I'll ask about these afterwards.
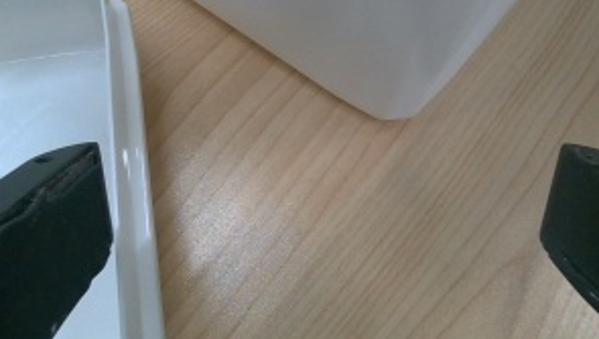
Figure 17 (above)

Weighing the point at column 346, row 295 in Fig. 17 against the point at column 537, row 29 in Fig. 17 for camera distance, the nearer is the point at column 346, row 295 in Fig. 17.
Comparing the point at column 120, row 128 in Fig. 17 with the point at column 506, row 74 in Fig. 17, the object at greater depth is the point at column 506, row 74 in Fig. 17.
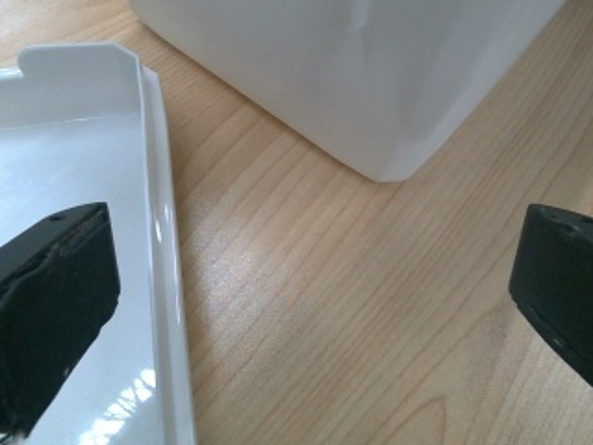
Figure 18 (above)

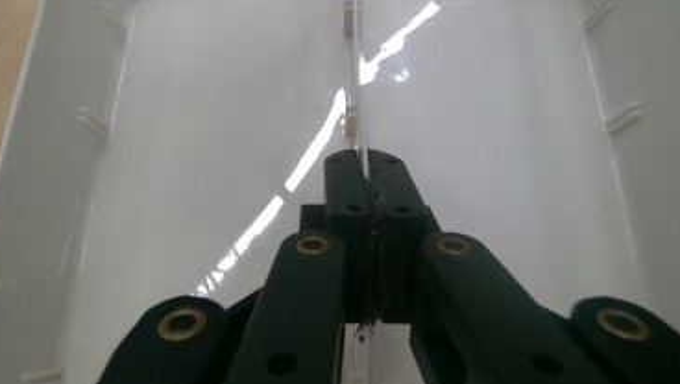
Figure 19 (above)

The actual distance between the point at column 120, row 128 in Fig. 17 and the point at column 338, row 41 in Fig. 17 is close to 0.07 m.
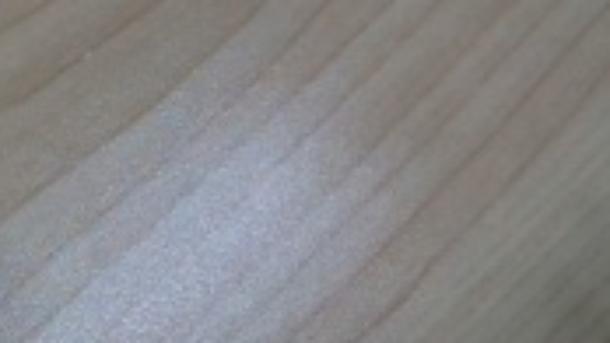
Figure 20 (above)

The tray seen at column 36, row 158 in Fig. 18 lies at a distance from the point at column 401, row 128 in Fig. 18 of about 0.14 m.
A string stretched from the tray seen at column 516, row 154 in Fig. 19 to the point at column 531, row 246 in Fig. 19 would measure 0.04 m.
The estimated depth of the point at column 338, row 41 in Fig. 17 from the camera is 0.13 m.
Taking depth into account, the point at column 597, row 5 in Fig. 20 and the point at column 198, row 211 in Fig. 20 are 0.07 m apart.
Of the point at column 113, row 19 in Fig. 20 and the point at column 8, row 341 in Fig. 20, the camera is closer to the point at column 8, row 341 in Fig. 20.
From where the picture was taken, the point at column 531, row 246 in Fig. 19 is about 0.17 m away.
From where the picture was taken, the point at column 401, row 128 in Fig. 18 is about 0.13 m away.
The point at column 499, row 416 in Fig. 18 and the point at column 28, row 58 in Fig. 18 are 0.20 m apart.
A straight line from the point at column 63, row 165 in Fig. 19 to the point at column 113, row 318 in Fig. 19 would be 0.07 m long.
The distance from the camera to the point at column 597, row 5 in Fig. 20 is 0.13 m.
